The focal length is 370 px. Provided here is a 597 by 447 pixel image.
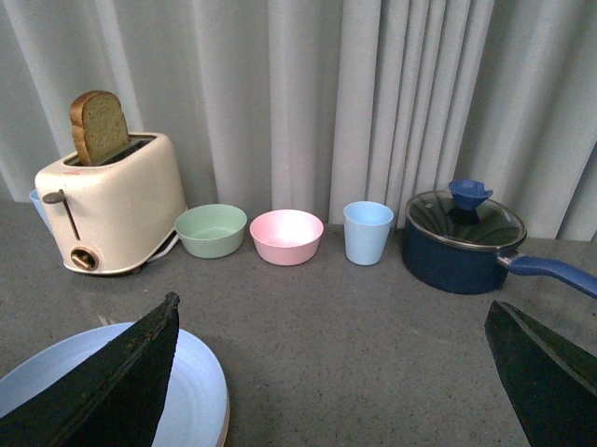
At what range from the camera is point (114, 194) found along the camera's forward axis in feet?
1.623

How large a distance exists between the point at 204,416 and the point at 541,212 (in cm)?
63.2

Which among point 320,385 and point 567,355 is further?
point 320,385

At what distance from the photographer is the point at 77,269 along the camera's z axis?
539 millimetres

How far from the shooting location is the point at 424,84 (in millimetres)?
545

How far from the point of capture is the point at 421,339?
45.2 centimetres

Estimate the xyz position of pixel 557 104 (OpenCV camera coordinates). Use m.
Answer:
(0.397, -0.190, 0.565)

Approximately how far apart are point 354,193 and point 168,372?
1.925ft

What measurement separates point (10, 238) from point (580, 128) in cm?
95.3

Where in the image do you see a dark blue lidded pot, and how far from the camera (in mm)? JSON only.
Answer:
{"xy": [463, 240], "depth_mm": 493}

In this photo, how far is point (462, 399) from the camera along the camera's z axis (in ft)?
1.246

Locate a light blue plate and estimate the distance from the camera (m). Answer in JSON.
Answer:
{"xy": [197, 386], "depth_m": 0.370}

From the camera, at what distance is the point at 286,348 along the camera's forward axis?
0.437 meters

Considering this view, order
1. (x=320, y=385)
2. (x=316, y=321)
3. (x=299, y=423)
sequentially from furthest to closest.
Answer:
(x=316, y=321) → (x=320, y=385) → (x=299, y=423)

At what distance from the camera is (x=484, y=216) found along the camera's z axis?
0.549 metres

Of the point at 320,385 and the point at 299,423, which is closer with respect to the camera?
the point at 299,423

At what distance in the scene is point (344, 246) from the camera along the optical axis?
636 mm

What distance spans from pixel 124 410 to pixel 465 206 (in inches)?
21.26

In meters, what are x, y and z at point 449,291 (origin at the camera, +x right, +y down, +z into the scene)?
(0.216, 0.091, 0.532)
